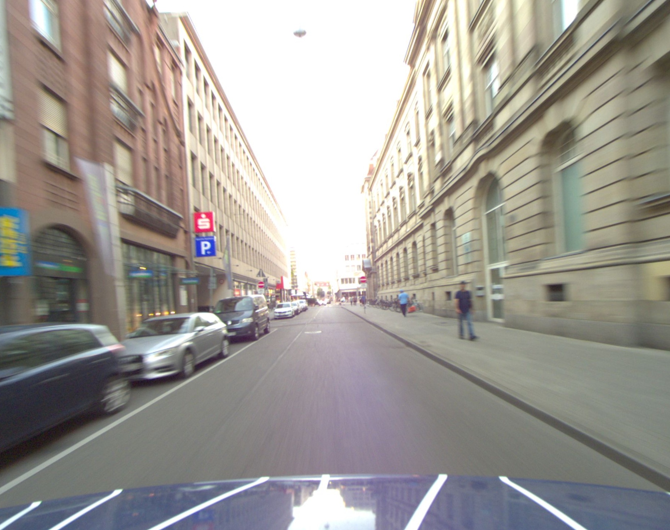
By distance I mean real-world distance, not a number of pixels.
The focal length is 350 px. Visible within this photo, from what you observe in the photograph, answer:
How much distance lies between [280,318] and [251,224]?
12.1 meters

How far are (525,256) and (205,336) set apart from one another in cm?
1016

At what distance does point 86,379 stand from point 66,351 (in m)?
0.45

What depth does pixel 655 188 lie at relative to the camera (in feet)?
24.3

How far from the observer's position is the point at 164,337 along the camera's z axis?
8998mm

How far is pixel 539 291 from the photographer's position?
1031cm

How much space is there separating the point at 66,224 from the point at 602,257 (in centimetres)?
1473

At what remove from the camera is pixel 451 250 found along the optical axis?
62.4 ft

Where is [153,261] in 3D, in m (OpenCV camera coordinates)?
(-8.49, -0.12, 16.02)

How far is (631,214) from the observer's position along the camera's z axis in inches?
302

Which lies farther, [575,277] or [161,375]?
[575,277]

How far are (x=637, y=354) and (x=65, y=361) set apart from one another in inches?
402

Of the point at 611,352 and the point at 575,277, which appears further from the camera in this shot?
the point at 575,277

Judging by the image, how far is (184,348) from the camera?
7.33 meters

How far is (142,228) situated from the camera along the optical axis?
572 inches

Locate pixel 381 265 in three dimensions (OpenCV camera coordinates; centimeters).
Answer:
(614, 26, 4723)

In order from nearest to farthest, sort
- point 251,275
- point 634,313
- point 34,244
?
point 634,313 → point 34,244 → point 251,275

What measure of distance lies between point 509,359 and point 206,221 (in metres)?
18.2

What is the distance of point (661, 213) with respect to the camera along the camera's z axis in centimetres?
715

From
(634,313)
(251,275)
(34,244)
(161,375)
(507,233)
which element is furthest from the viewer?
(251,275)

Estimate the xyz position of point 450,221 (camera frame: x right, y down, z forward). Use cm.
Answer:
(617, -226, 1916)

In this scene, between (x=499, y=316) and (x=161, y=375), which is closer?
(x=161, y=375)

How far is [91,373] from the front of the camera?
4585mm
